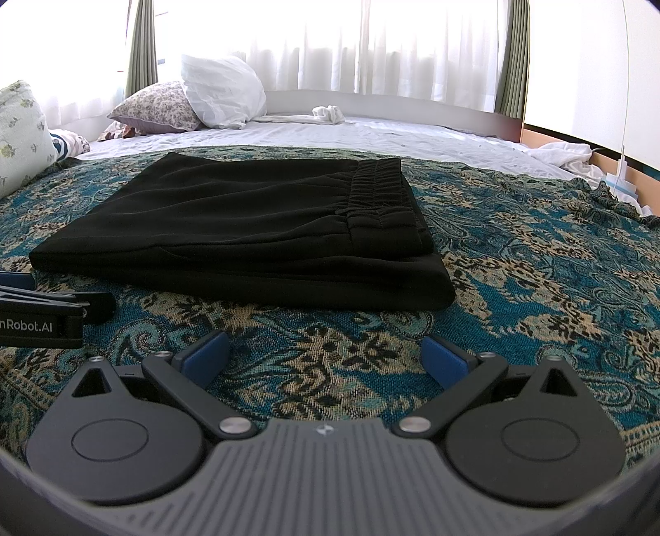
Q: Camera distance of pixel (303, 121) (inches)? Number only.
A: 46.4
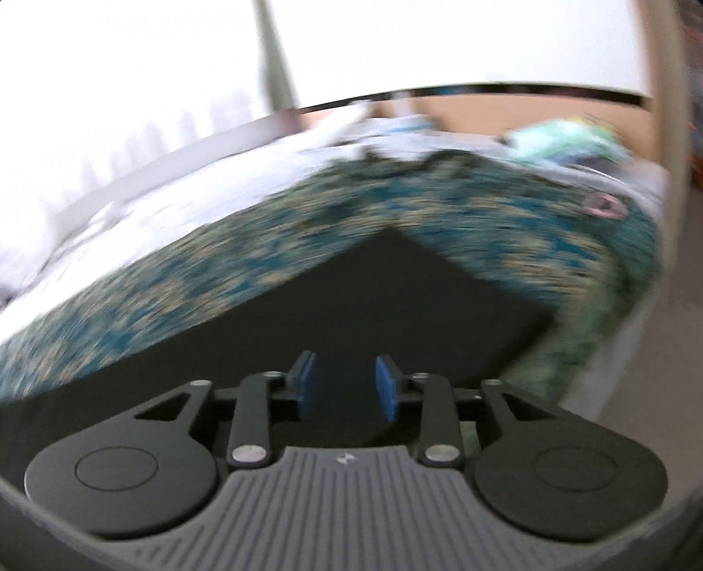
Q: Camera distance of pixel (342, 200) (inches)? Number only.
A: 19.1
